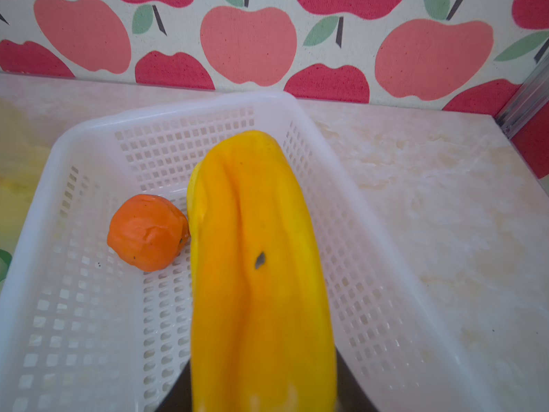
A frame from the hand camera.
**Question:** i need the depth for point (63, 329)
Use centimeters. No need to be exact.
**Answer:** Estimated at 16 cm.

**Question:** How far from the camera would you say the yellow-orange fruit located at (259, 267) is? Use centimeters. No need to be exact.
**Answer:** Depth: 7 cm.

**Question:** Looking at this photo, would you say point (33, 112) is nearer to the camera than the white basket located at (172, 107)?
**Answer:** nope

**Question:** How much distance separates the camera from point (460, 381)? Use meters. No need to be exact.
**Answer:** 0.14 m or so.

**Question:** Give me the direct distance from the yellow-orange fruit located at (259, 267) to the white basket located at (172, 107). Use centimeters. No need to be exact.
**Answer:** The distance is about 26 cm.

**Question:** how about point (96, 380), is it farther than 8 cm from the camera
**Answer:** yep

